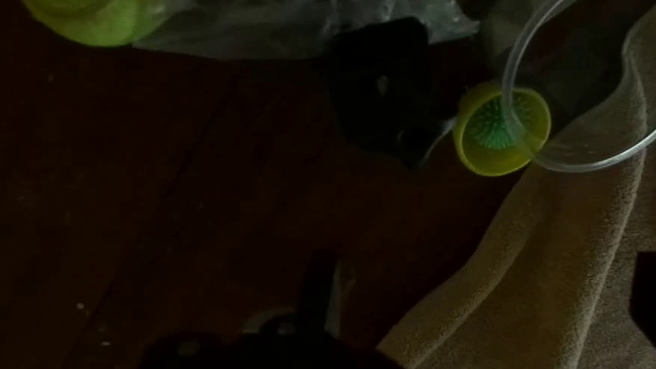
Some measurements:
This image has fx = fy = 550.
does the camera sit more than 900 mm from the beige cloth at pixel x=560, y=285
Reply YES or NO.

NO.

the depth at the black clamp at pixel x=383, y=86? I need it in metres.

0.240 m from the camera.

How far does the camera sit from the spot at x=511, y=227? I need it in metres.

It's 0.390 m away.

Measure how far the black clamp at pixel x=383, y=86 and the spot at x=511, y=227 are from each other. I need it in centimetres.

Around 20.0 cm, point to point.

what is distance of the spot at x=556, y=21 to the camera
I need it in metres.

Somewhere near 0.316 m.

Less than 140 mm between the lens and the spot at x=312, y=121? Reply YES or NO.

NO.

